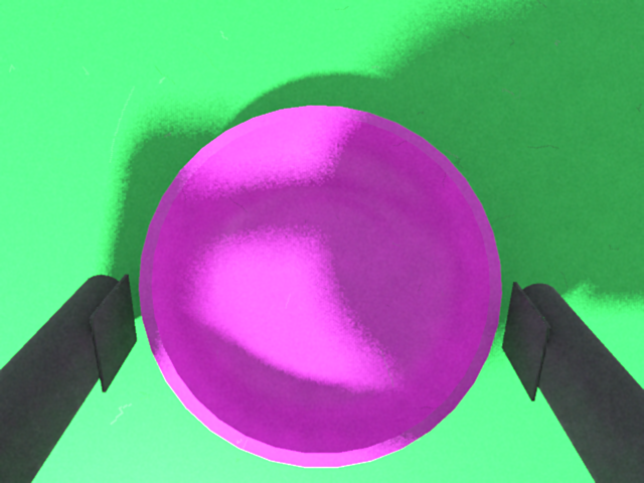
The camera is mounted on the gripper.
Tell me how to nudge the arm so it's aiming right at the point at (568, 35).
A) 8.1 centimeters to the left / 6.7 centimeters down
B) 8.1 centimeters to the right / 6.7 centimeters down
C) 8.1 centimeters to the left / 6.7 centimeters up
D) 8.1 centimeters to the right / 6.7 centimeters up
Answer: D)
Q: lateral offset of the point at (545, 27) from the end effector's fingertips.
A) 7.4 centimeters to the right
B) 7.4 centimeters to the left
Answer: A)
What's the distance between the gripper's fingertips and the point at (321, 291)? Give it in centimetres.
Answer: 1.2 centimeters
